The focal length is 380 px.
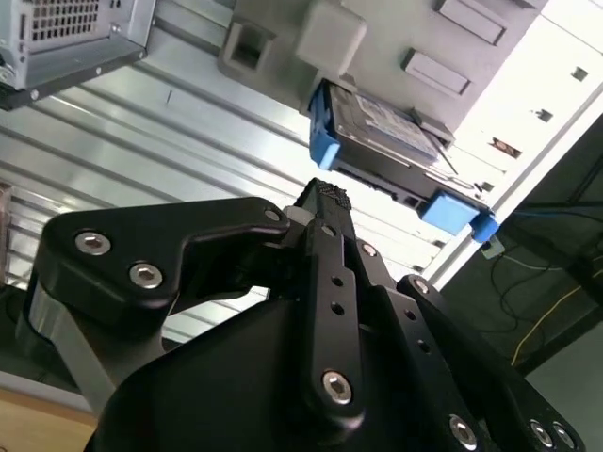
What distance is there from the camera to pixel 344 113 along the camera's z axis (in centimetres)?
22.7

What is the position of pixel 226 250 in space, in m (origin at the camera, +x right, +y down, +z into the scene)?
(-0.019, 0.007, 0.100)

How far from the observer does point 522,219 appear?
1300 millimetres

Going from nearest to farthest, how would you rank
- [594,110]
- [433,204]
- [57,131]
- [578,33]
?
[433,204] → [578,33] → [594,110] → [57,131]

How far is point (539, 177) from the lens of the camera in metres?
0.37

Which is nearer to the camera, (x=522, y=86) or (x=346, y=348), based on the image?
(x=346, y=348)

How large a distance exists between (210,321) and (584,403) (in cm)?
171.6

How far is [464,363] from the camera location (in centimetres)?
9.8

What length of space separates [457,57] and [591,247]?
141.7cm

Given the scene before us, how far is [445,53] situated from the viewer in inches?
11.98

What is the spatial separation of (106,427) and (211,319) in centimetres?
46.3

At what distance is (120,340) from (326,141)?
14.7cm

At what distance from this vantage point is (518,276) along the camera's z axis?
146.1cm

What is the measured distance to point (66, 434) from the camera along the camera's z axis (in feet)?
3.07

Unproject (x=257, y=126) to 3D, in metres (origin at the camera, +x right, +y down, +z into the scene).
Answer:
(-0.040, -0.093, 0.354)

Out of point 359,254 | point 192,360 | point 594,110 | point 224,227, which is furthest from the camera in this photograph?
point 594,110

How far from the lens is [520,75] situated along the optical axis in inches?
12.61

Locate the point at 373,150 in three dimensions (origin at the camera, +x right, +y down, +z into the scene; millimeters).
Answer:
(39, -39, 198)

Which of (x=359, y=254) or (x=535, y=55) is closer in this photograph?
(x=359, y=254)

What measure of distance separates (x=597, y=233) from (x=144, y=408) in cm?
166.0

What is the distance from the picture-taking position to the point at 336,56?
0.18 m

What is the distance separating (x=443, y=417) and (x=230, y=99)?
325 mm

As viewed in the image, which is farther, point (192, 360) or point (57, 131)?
point (57, 131)
